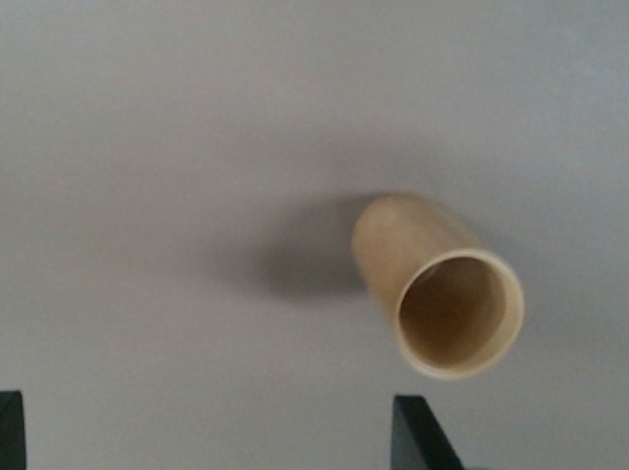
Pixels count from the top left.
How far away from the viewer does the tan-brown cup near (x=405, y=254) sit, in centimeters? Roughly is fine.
Approximately 39cm.

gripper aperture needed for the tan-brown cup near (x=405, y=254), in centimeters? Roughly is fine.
Approximately 7cm.

